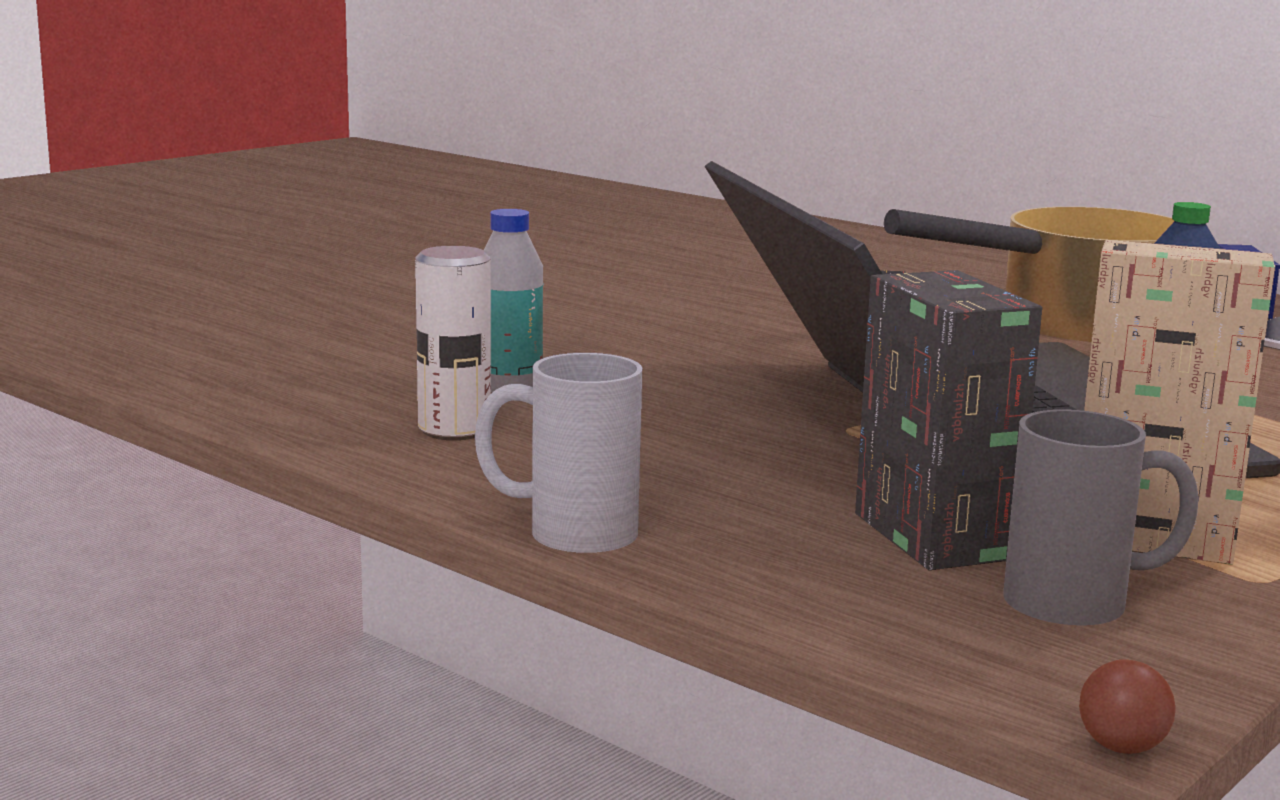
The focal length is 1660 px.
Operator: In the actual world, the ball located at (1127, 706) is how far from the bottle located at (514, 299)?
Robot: The estimated distance from the bottle located at (514, 299) to the ball located at (1127, 706) is 25.9 inches.
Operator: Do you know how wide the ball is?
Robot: In reality, the ball is 1.7 inches wide.
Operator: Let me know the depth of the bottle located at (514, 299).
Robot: From where the picture was taken, the bottle located at (514, 299) is about 50.8 inches away.
